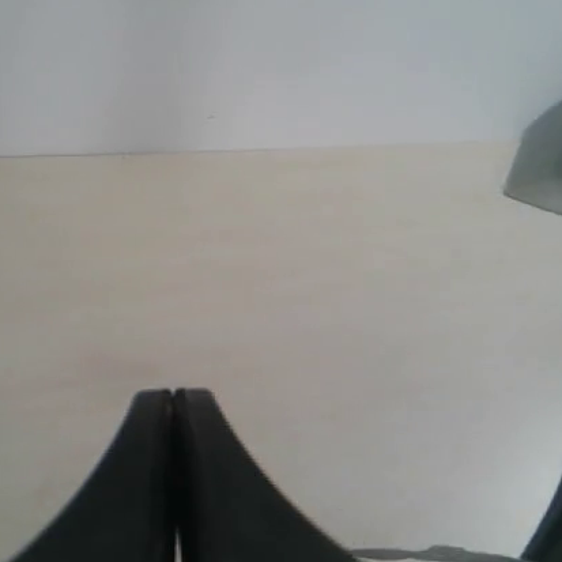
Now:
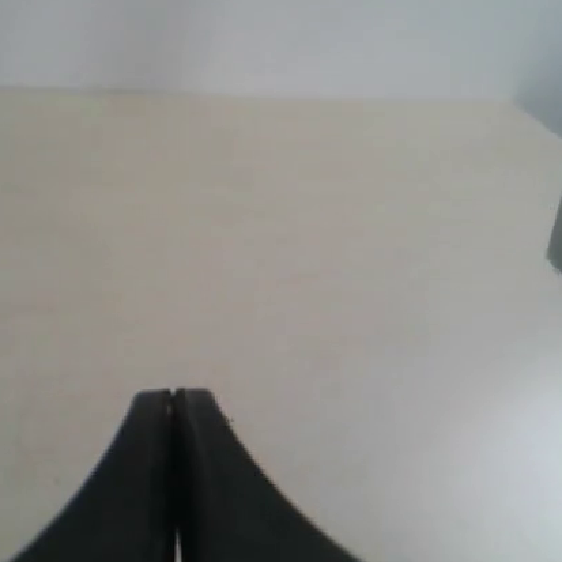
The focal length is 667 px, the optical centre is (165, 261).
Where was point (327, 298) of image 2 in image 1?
[349, 364]
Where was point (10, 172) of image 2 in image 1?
[33, 254]
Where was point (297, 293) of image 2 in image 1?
[318, 360]
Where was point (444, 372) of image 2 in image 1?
[473, 435]
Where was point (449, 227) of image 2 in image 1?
[469, 284]
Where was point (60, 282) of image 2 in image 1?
[84, 362]
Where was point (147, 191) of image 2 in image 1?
[166, 265]
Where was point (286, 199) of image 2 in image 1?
[303, 265]
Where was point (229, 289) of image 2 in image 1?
[250, 360]
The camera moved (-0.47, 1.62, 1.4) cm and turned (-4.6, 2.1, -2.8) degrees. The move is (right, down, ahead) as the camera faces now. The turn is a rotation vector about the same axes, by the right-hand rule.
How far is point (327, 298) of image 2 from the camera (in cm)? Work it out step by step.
Same point in image 1: (349, 364)
Lens distortion: small
Corrected for the turn = (349, 364) rotated by (4.6, -2.1, 2.8) degrees = (317, 317)
Disparity in y = 317 - 298 = 19 px
Pixels from centre = 317 - 261 = 56 px
Depth = (focal length * move down - pixels from centre * move ahead) / disparity = (667 * 1.62 - 56 * 1.4) / 19 = (1080.54 - 78.4) / 19 = 1002.14 / 19 = 52.7 cm
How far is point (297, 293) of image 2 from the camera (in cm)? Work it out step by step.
Same point in image 1: (318, 360)
Lens distortion: small
Corrected for the turn = (318, 360) rotated by (4.6, -2.1, 2.8) degrees = (288, 312)
Disparity in y = 312 - 293 = 19 px
Pixels from centre = 312 - 261 = 51 px
Depth = (focal length * move down - pixels from centre * move ahead) / disparity = (667 * 1.62 - 51 * 1.4) / 19 = (1080.54 - 71.4) / 19 = 1009.14 / 19 = 53.1 cm
